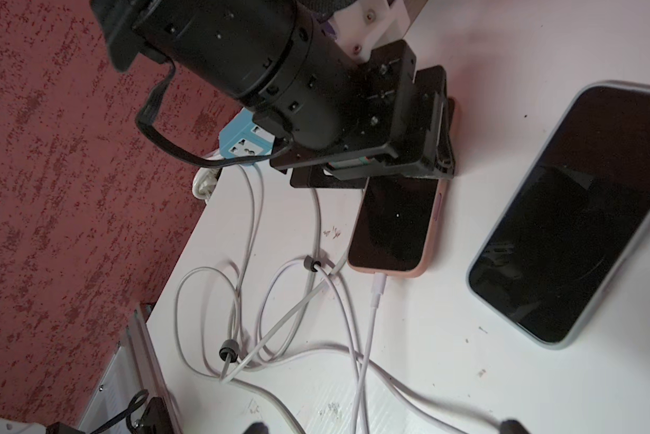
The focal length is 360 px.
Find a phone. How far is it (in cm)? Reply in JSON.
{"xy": [626, 141], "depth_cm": 21.0}
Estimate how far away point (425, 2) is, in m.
0.383
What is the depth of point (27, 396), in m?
0.573
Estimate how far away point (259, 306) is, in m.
0.404
